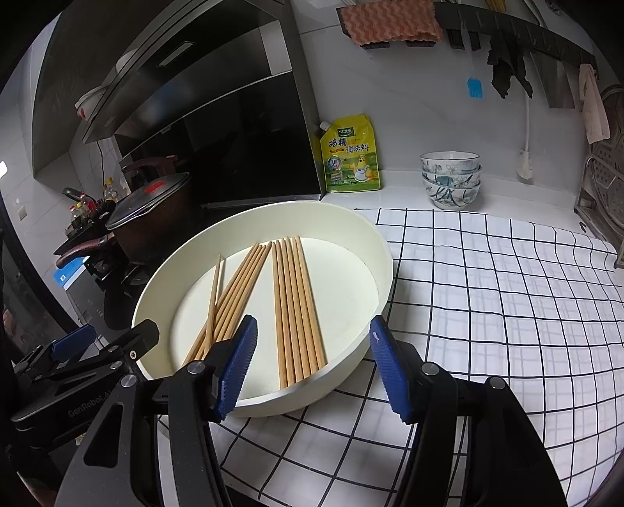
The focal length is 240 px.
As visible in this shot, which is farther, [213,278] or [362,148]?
[362,148]

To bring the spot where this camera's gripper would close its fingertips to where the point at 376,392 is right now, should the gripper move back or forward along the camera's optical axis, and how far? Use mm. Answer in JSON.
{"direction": "forward", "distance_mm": 59}

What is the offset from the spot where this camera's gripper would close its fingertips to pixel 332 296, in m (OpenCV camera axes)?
(0.020, -0.003, 0.132)

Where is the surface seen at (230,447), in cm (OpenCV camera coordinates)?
(-7.5, 16.5, 16.2)

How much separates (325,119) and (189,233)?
0.389 m

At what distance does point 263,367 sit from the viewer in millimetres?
207

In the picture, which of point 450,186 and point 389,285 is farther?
point 450,186

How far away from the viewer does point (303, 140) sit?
0.454 metres

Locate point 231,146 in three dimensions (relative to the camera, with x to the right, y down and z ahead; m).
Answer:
(-0.205, -0.298, 0.521)

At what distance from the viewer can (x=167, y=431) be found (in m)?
0.172

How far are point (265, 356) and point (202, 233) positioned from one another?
0.704 feet

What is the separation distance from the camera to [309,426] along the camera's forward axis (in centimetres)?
17.5

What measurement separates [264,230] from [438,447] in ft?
1.163

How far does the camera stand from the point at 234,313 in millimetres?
263

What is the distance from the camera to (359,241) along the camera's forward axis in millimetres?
284

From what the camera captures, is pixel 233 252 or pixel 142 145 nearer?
pixel 233 252

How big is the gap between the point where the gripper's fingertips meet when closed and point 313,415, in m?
0.110

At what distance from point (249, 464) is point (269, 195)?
0.559 meters

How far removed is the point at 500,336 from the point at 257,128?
576 mm

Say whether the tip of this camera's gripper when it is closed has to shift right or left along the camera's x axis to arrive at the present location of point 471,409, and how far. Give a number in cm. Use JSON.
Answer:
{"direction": "right", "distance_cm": 5.4}

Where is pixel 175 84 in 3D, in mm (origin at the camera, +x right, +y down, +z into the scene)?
(-377, -497, 432)

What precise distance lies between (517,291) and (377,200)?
0.330 meters

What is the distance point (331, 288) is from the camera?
270mm

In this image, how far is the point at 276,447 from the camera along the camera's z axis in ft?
0.528

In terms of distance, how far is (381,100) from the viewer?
0.407 metres

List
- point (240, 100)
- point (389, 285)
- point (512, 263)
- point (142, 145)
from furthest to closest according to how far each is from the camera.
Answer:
point (142, 145), point (240, 100), point (512, 263), point (389, 285)

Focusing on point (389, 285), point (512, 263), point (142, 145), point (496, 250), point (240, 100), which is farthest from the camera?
point (142, 145)
